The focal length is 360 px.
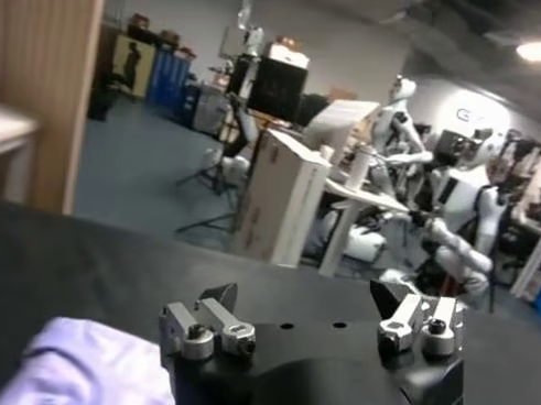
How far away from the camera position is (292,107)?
2.151m

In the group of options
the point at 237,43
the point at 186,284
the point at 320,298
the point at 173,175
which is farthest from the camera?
the point at 237,43

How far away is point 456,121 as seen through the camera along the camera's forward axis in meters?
6.283

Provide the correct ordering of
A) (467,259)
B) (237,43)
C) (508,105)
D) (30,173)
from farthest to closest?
(237,43)
(508,105)
(467,259)
(30,173)

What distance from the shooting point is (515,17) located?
5470 millimetres

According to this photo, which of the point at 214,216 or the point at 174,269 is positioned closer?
the point at 174,269

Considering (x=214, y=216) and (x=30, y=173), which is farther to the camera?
(x=214, y=216)

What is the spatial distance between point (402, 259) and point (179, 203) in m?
2.108

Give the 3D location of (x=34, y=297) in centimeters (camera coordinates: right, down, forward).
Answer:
(-23.9, 9.7, 37.8)

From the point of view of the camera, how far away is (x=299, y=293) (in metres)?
0.556

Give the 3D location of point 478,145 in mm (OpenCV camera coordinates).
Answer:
(1130, -307, 1889)

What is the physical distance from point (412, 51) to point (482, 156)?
547.3 centimetres

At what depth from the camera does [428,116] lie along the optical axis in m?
6.364

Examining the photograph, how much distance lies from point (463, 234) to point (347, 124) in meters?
1.043

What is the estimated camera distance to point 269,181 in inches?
64.56

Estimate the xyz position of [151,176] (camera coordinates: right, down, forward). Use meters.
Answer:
(-1.080, -0.235, 3.363)

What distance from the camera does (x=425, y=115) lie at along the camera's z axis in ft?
20.906

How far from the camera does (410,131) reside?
8.962 feet

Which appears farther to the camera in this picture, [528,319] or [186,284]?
[528,319]

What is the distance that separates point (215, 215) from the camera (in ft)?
9.766

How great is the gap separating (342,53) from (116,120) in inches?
168.35

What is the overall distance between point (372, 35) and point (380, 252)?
202.84 inches

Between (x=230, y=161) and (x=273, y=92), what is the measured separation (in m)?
1.619
